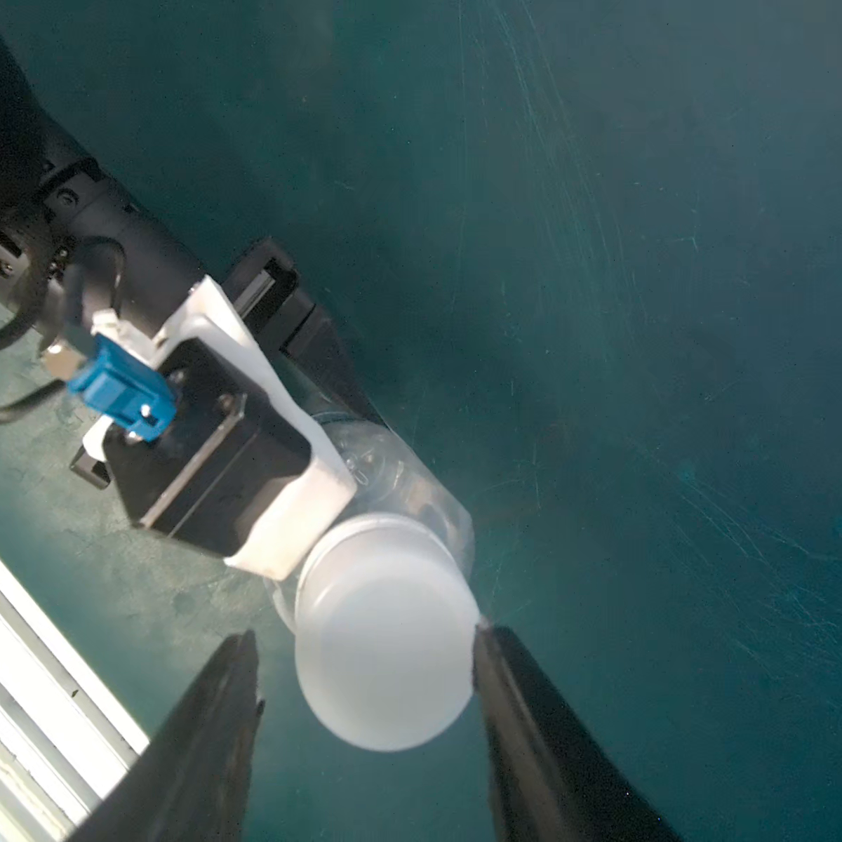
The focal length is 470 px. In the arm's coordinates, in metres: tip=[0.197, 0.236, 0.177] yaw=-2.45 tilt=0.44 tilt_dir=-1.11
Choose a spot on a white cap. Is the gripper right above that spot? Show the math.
White cap: at (384, 634)
Going straight down, the gripper lands at: (352, 636)
Gap right in the image ≈ 0.006 m
Gap up in the image ≈ 0.000 m
Image right, in the arm's axes = (cos(yaw), sin(yaw)) = (cos(-2.45), sin(-2.45)) = (-0.770, -0.638)
Image up, in the arm's axes = (-sin(yaw), cos(yaw)) = (0.638, -0.770)
Move = gap right * image right + gap up * image up = 0.006 * (-0.770, -0.638) + 0.000 * (0.638, -0.770) = (-0.005, -0.004) m
New position = tip + move = (0.197, 0.236) + (-0.005, -0.004) = (0.192, 0.232) m
Length of the move = sqrt((-0.005)^2 + (-0.004)^2) = 0.006 m
Lined up (within 0.02 m)? 0.006 < 0.02, so yes
